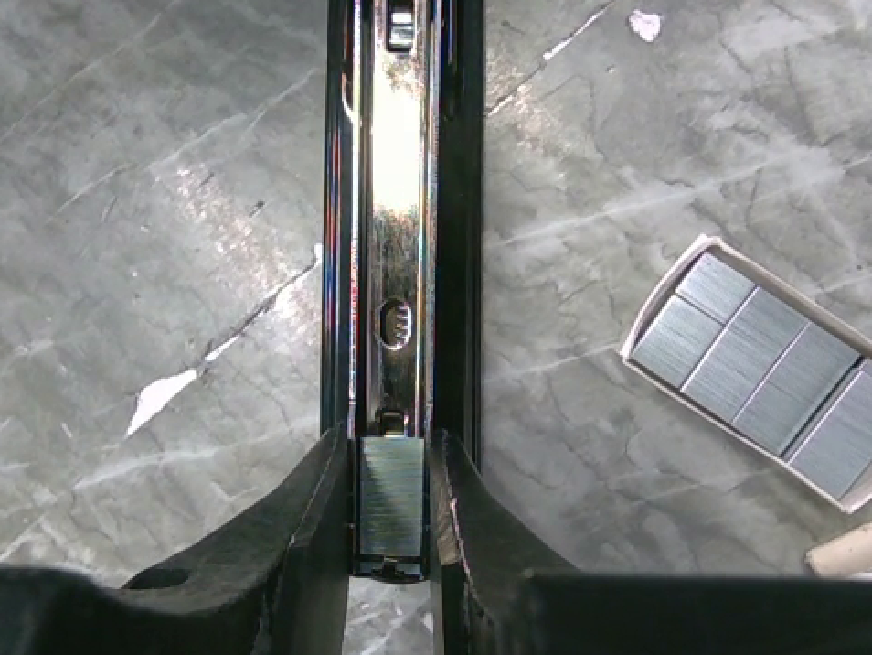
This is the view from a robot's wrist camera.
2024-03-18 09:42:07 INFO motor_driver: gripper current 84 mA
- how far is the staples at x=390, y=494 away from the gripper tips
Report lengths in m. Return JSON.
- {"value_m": 0.016}
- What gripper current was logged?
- The logged gripper current was 84 mA.
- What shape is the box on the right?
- Rectangular
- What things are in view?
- Open stapler, box of staples, gripper jaws, grey marbled surface
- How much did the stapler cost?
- I can't tell the stapler's price from the photo.
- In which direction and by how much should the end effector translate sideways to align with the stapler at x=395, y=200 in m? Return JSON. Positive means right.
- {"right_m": 0.001}
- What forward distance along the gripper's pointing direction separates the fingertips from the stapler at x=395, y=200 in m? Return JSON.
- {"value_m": 0.026}
